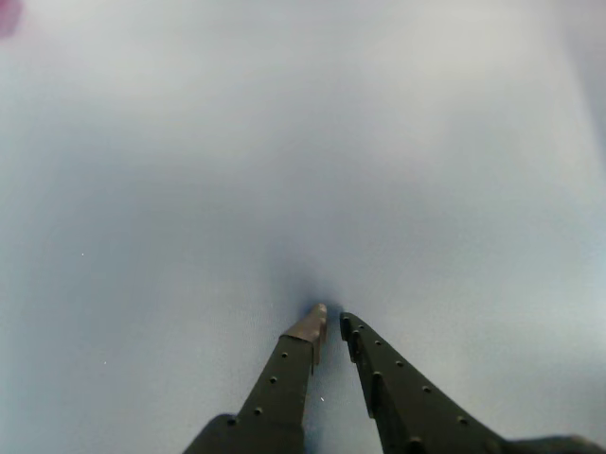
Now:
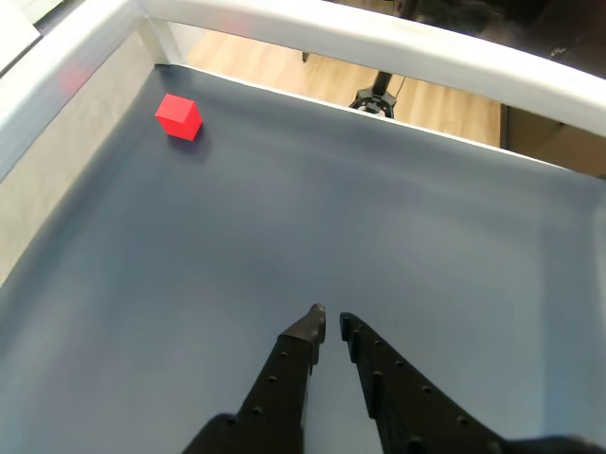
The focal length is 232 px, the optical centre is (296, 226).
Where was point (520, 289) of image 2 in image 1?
out of view
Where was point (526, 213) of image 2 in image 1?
out of view
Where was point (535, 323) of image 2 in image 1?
out of view
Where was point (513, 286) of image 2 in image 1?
out of view
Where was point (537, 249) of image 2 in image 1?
out of view
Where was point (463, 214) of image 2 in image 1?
out of view
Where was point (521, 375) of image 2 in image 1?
out of view
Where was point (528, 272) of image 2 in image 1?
out of view
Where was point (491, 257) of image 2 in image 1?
out of view
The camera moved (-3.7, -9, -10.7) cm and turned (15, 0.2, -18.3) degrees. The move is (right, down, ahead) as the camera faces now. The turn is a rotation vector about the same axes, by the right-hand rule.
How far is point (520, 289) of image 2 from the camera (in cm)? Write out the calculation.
Same point in image 1: out of view, so can't triangulate
Estimated depth ≈ 23.3 cm
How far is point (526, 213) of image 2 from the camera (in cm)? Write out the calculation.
Same point in image 1: out of view, so can't triangulate
Estimated depth ≈ 25.6 cm
